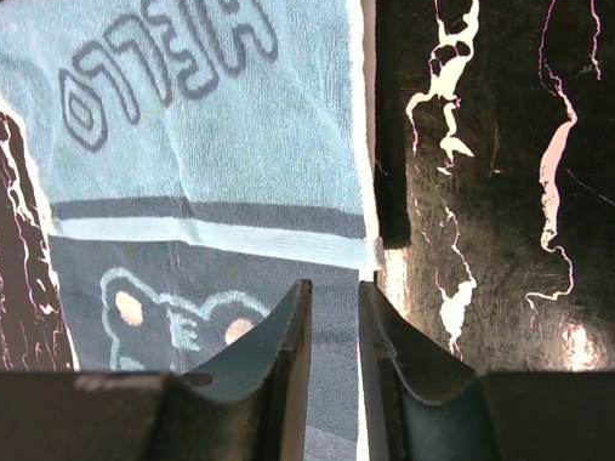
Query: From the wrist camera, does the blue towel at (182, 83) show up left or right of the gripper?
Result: Left.
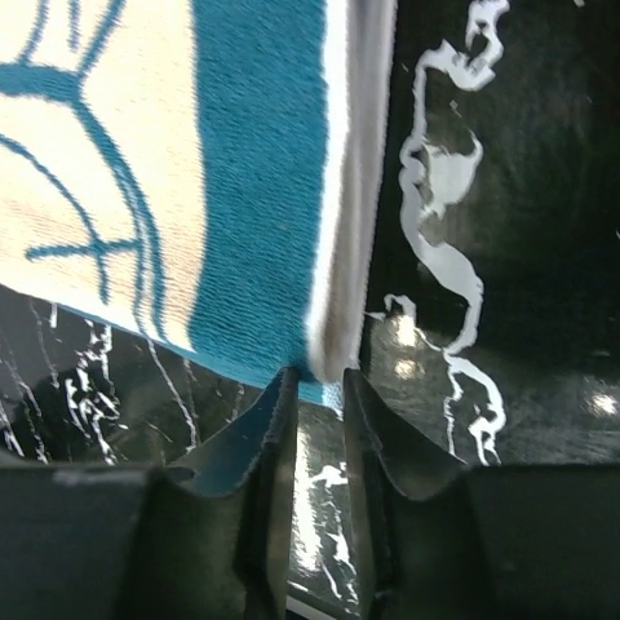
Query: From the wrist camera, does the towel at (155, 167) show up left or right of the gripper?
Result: Left.
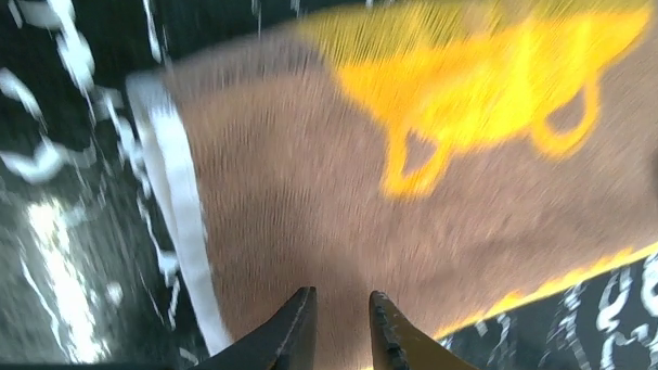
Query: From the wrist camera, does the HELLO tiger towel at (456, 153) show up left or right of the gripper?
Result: Right.
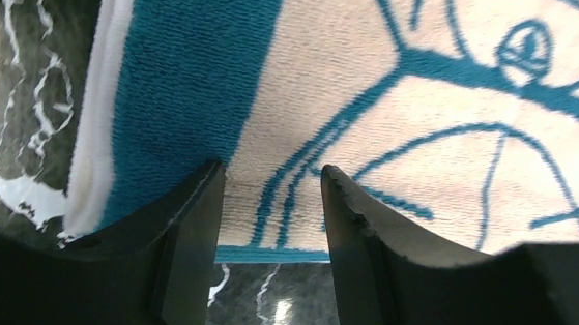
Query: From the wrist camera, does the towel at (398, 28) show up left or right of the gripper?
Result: Right.
